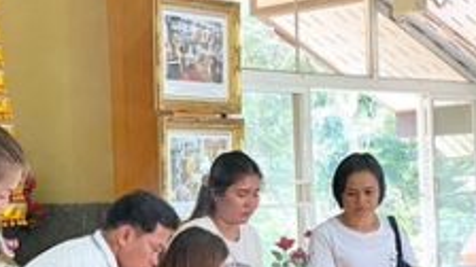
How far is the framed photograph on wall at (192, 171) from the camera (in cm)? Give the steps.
Edges: (186, 114), (186, 220)
Real size: about 36.0 cm
Size in pixels = 220 - 114 = 106 px
Focal length: about 1230 px
Depth = focal length * real size / size in pixels = 1230 * 36.0 / 106 = 417.7 cm
